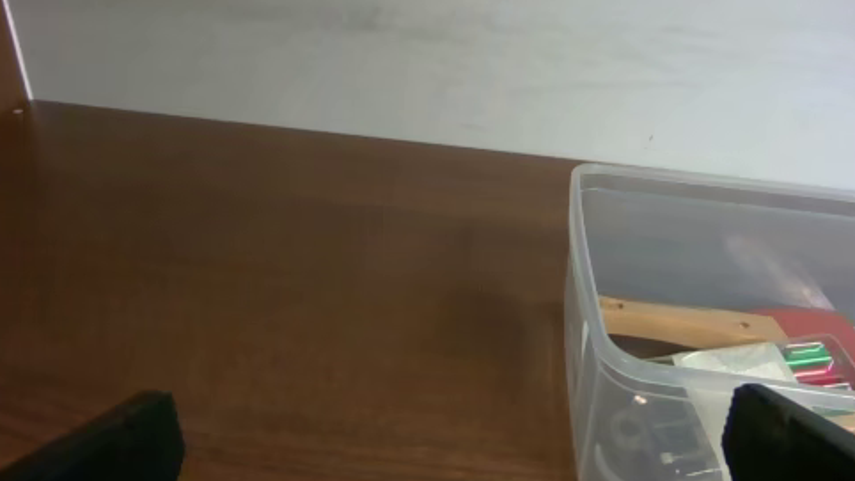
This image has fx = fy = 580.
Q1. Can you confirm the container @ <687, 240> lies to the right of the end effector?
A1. Yes.

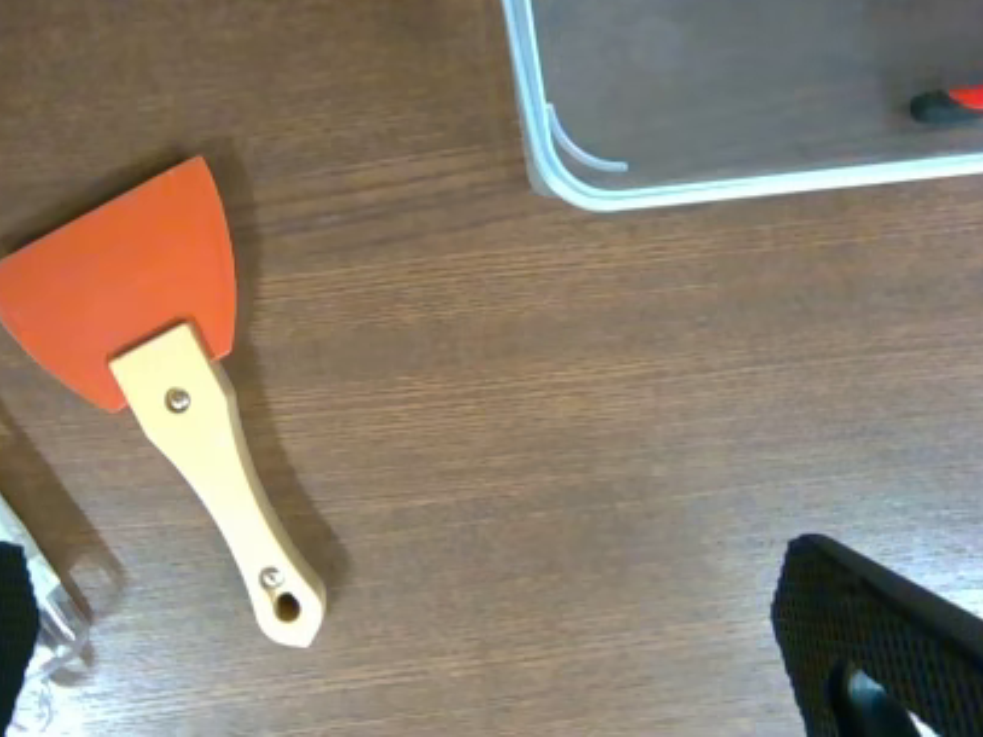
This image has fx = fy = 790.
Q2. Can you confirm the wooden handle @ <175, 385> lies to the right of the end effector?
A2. No.

